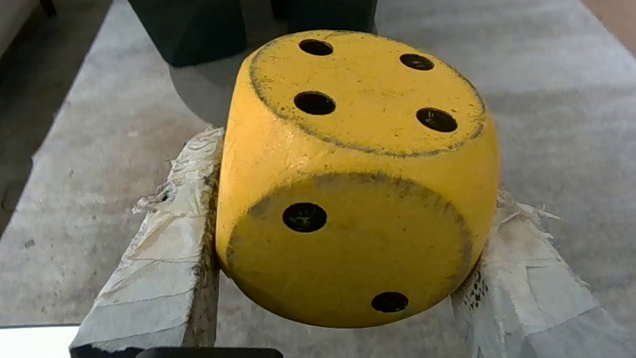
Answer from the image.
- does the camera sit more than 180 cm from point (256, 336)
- no
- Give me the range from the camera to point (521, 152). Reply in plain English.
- Roughly 96.7 cm.
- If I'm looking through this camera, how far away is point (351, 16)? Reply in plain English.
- Looks like 99.6 cm.
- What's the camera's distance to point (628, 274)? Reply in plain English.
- It's about 78.1 cm away.
